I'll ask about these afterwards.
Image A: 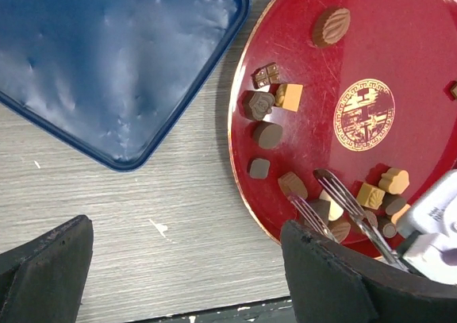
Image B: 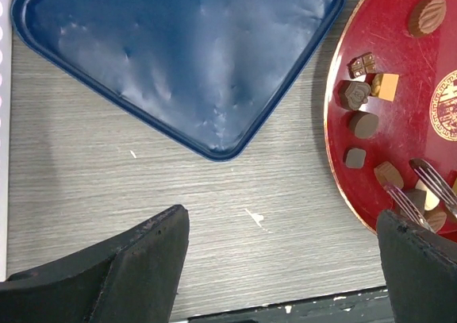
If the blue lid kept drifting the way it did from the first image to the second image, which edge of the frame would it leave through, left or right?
right
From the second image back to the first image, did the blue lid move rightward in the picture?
no
